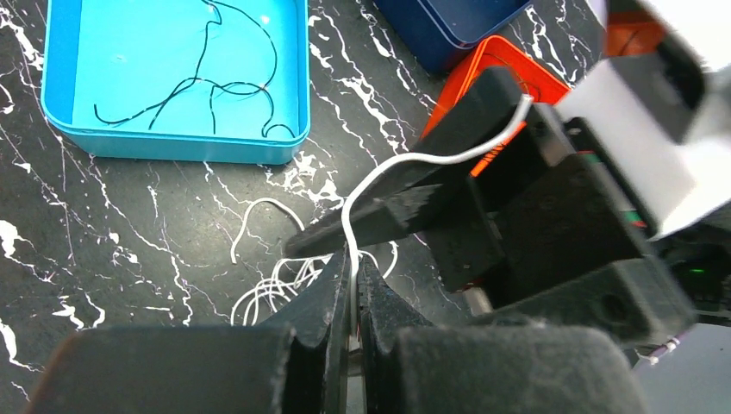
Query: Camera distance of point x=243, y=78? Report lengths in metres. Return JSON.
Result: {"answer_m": 0.347}
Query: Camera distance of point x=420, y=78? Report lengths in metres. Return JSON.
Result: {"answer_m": 0.416}
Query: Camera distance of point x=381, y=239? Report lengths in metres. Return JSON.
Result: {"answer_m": 0.189}
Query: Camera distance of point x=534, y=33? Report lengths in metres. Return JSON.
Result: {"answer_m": 0.489}
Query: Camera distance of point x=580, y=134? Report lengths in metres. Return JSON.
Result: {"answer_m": 0.132}
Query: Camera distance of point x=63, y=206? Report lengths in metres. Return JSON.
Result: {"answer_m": 0.286}
